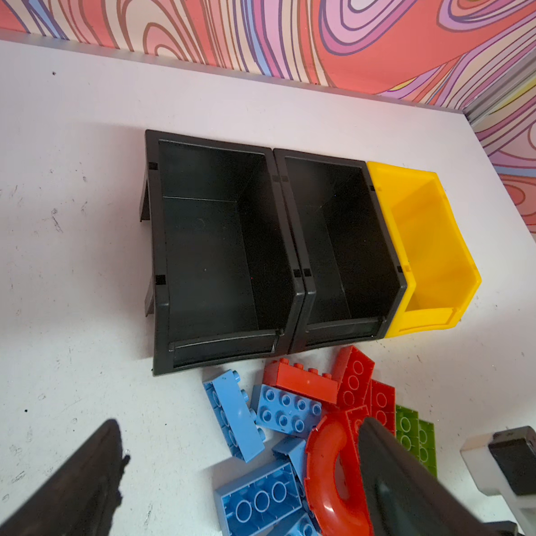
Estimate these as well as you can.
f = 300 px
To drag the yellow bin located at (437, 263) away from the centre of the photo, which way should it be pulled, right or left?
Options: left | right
right
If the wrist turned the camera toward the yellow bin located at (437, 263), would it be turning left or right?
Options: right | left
right
